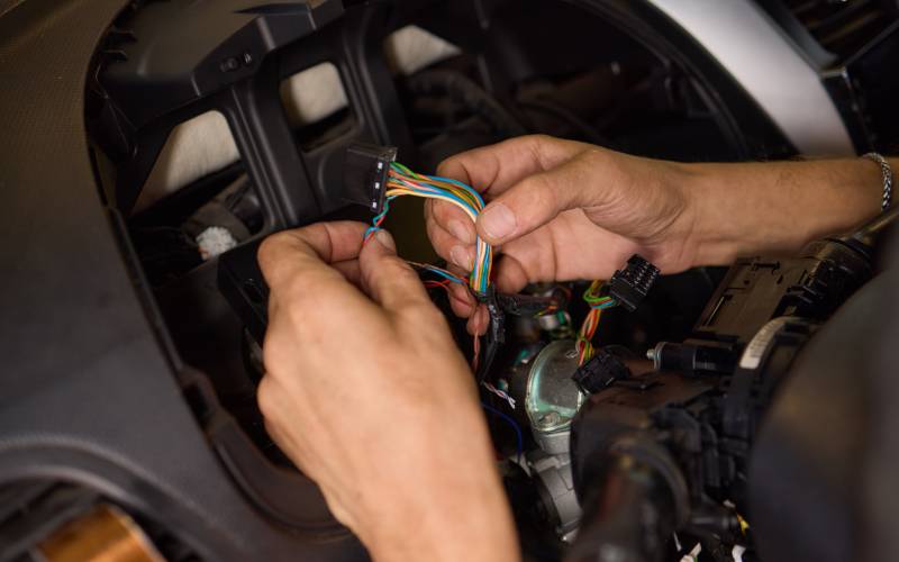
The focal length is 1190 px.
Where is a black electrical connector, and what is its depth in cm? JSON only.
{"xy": [366, 174], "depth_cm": 51.4}
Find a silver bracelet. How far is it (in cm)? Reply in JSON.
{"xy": [886, 178], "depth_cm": 63.4}
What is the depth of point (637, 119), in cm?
83.2
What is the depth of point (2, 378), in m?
0.425
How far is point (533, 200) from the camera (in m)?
0.499
